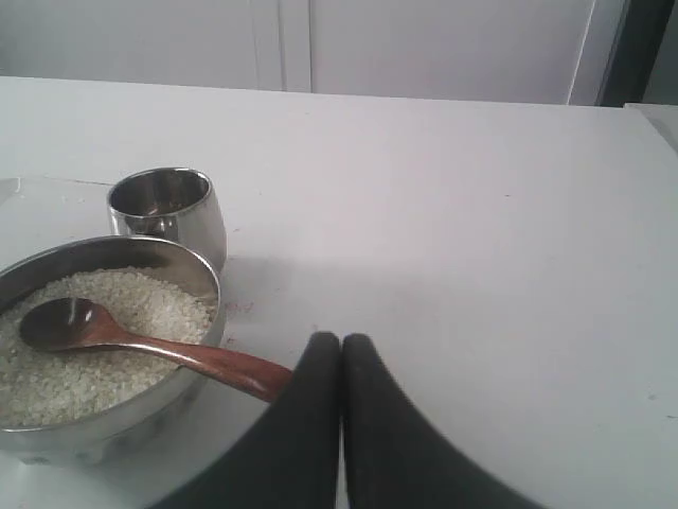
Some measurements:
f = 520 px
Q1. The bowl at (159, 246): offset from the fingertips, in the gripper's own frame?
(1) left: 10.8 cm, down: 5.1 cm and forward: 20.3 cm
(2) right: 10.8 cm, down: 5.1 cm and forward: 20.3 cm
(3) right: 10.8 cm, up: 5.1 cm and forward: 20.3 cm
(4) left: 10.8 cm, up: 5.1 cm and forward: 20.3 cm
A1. 1

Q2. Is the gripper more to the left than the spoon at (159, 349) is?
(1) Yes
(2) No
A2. 2

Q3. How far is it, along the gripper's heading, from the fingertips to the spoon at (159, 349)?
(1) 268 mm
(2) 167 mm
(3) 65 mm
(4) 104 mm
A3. 4

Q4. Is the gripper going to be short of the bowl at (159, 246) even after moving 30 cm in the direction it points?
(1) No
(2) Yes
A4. 1

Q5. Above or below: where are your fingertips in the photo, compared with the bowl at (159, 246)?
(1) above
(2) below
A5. 2

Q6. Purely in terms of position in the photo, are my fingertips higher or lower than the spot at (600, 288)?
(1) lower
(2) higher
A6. 1

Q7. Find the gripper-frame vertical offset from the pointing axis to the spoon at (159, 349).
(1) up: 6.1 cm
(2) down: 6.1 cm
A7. 2

